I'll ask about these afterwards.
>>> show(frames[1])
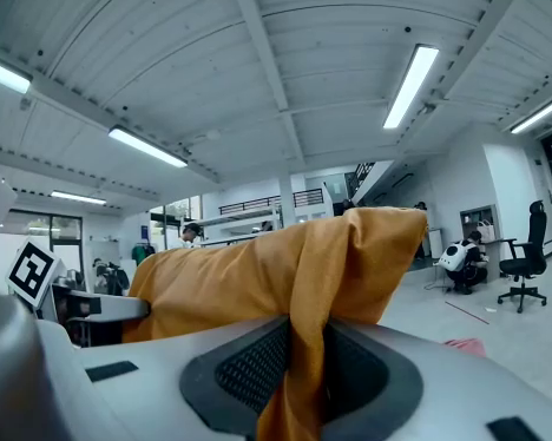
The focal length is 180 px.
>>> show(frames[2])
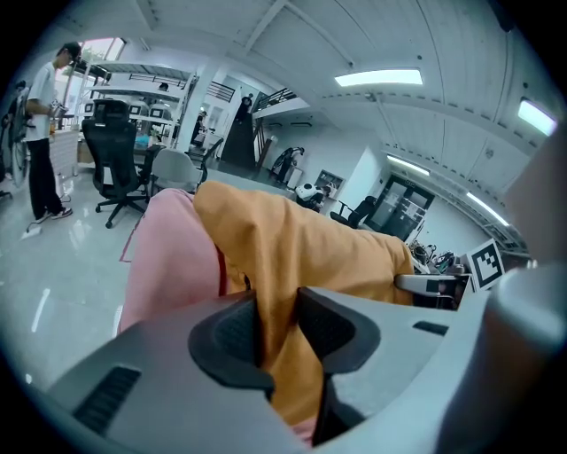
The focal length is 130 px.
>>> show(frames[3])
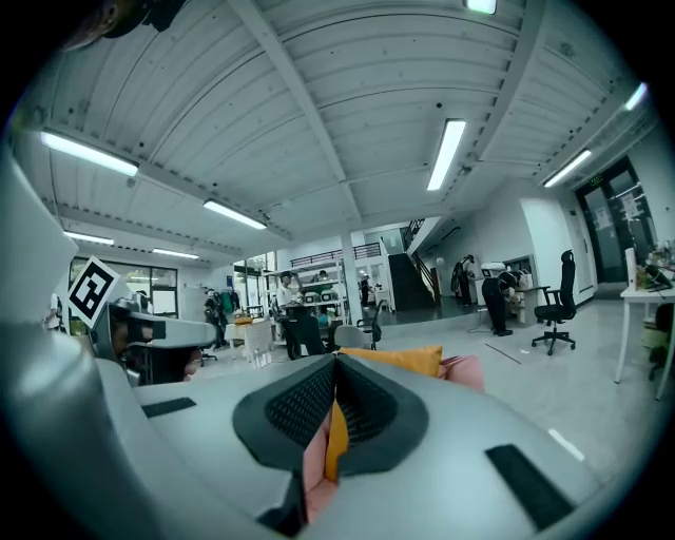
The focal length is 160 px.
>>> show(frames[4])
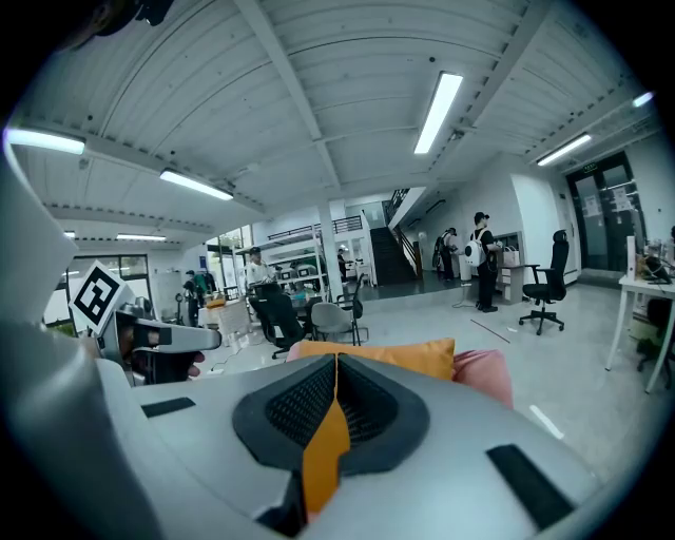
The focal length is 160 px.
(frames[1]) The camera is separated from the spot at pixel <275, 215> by 294 cm.
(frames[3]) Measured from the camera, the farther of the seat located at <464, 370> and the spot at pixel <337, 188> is the spot at pixel <337, 188>.
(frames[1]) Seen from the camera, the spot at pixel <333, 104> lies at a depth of 176 cm.
